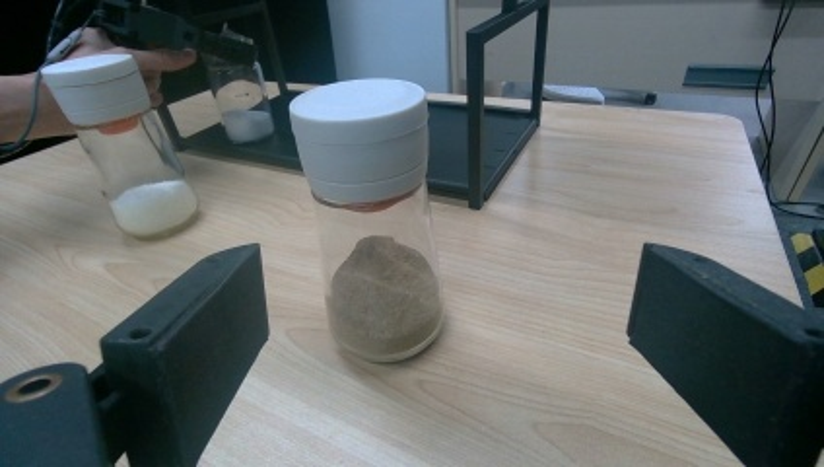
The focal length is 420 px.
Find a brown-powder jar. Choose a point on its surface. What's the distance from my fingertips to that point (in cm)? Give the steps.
Where the fingertips would meet: pixel (444, 266), depth ≈ 11.2 cm
Brown-powder jar: pixel (374, 224), depth ≈ 19.0 cm
Ahead = object depth - fingertip depth = 19.0 - 11.2 = 7.8 cm
Right of the fingertips ≈ -2.5 cm
Down from the fingertips ≈ -1.3 cm
Distance = √(ahead² + right² + down²) = √(7.8² + (-2.5)² + (-1.3)²) = 8.3 cm
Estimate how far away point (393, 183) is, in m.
0.178
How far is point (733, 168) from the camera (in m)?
0.406
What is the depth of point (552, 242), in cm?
32.9
